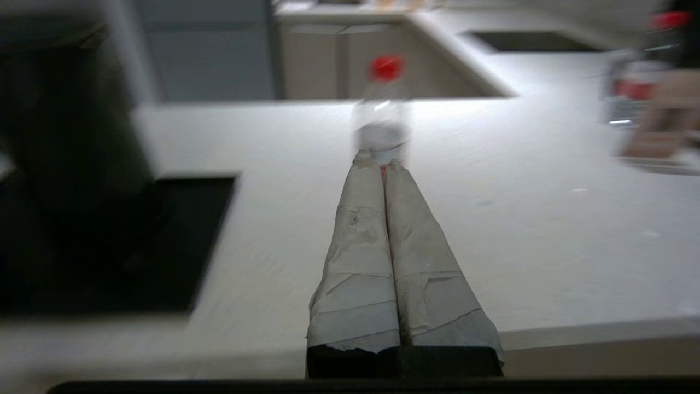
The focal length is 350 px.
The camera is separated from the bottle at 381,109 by 0.388 m.
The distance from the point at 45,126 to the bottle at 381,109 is 0.336 m.
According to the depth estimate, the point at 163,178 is 0.539 m from the camera.
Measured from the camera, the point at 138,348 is 0.336 m away.
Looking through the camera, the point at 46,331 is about 0.345 m away.
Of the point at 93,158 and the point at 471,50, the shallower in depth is the point at 93,158.
